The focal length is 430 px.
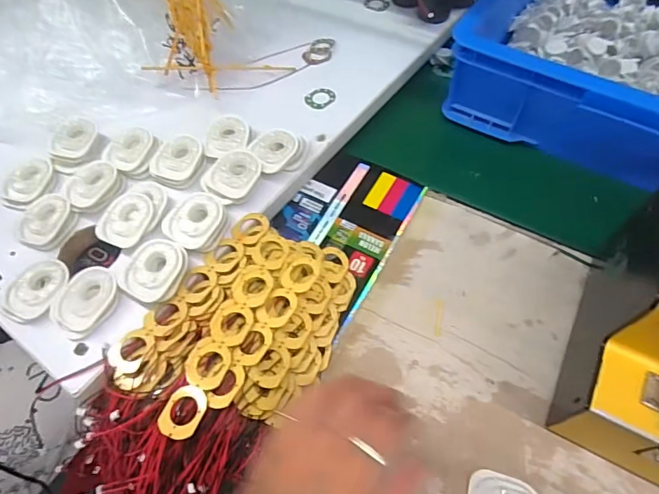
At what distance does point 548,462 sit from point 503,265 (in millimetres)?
183

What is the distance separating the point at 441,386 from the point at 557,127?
334 millimetres

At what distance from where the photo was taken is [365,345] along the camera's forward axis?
16.00 inches

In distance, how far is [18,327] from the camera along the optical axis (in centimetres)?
39.0

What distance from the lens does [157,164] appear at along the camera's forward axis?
467 mm

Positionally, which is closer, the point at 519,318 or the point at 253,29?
the point at 519,318

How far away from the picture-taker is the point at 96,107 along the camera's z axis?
1.736 feet

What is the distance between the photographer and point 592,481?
33.9 cm

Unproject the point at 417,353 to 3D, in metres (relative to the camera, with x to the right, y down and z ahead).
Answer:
(0.082, 0.098, 0.401)

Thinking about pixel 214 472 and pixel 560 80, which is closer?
pixel 214 472

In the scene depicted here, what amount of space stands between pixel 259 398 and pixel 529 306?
270 millimetres

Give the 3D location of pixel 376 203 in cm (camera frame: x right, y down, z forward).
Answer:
(5.3, -4.9, 48.7)

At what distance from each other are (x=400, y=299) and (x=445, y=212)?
0.117 metres

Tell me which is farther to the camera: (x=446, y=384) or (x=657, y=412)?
(x=446, y=384)

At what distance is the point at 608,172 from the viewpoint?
501 mm

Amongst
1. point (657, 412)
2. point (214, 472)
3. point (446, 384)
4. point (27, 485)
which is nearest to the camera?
point (657, 412)

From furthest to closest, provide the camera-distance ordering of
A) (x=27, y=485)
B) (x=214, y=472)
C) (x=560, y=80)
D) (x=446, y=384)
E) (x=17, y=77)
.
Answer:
(x=27, y=485) > (x=17, y=77) > (x=560, y=80) > (x=446, y=384) > (x=214, y=472)

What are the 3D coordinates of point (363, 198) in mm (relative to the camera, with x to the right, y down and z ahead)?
(38, -55, 494)

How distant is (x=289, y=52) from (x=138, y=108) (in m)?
0.210

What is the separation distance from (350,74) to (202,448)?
0.487 meters

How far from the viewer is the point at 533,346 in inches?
15.77

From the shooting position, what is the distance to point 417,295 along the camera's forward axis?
434 millimetres

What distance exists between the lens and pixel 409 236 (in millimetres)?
467
